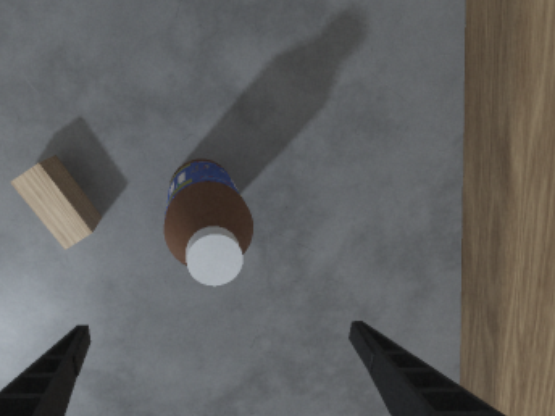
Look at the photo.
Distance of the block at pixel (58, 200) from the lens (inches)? 10.8 inches.
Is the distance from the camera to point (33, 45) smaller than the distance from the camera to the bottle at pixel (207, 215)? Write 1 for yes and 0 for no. 0
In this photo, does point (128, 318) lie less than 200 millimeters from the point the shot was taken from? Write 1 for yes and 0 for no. 0
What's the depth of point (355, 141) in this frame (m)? 0.368 meters.
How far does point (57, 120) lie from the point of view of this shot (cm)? 29.7 centimeters.
